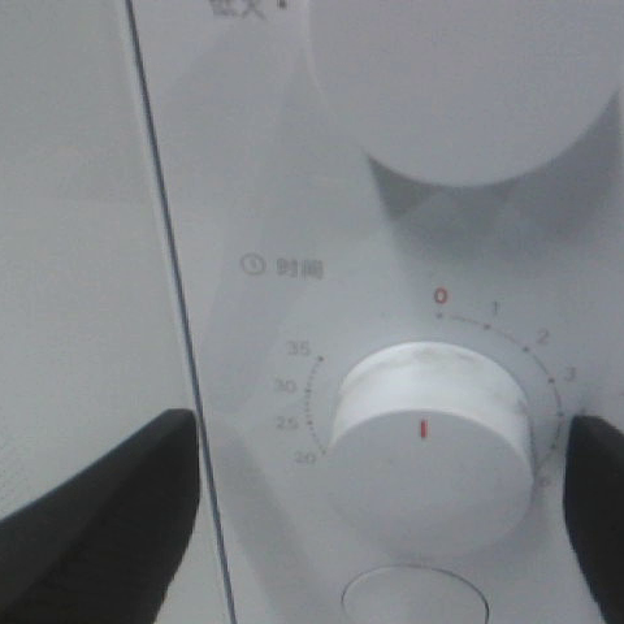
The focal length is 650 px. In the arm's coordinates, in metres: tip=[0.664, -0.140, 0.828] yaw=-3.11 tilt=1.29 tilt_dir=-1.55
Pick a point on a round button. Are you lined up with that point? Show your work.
Round button: at (416, 601)
Spot straight below the gripper: (391, 459)
Error right in the image ≈ 0.009 m
Error up in the image ≈ 0.002 m
Image right, in the arm's axes = (cos(yaw), sin(yaw)) = (cos(-3.11), sin(-3.11)) = (-1.000, -0.032)
Image up, in the arm's axes = (-sin(yaw), cos(yaw)) = (0.032, -1.000)
Move = error right · image right + error up · image up = 0.009 · (-1.000, -0.032) + 0.002 · (0.032, -1.000) = (-0.009, -0.002) m
New position = tip + move = (0.664, -0.140) + (-0.009, -0.002) = (0.655, -0.142) m
Length of the move = √((-0.009)² + (-0.002)²) = 0.009 m
Lined up (within 0.02 m)? 0.009 < 0.02, so yes
